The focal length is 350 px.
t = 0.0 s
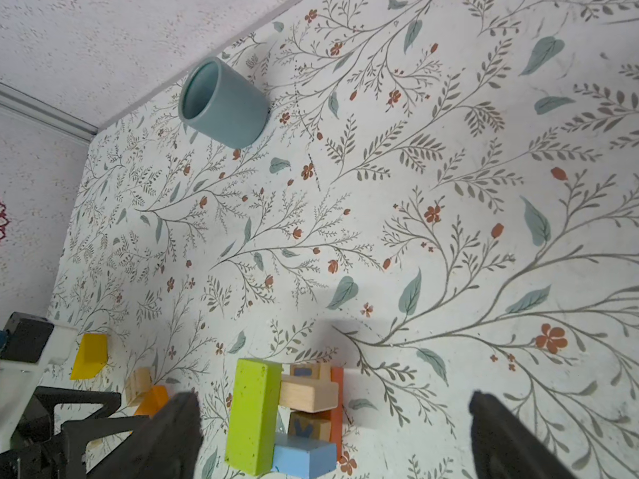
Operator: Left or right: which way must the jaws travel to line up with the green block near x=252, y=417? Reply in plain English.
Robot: Left, that's it.
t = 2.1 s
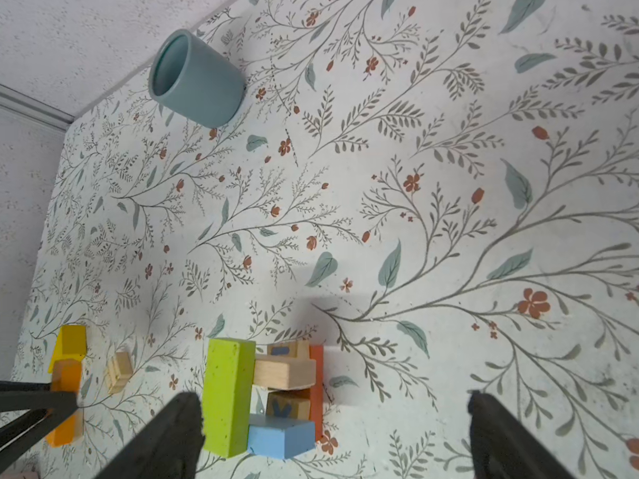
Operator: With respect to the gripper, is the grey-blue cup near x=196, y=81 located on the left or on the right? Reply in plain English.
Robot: Should be left.
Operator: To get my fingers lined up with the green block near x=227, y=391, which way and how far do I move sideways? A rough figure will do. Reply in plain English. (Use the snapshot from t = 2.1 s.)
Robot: Roughly 6cm left.
